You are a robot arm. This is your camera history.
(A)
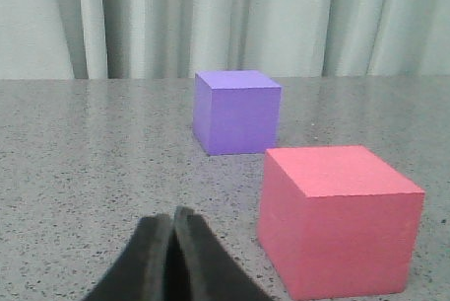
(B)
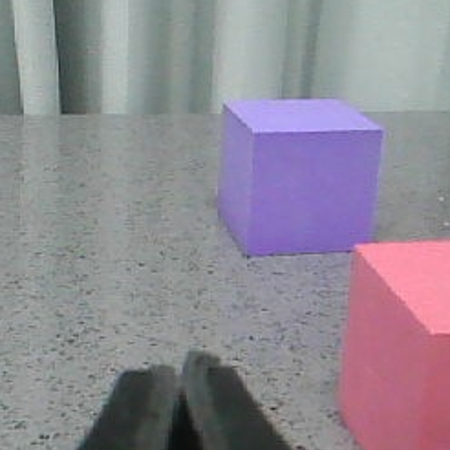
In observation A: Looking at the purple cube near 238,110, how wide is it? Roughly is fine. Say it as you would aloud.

eight centimetres

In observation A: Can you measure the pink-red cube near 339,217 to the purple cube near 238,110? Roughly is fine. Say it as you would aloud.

eighteen centimetres

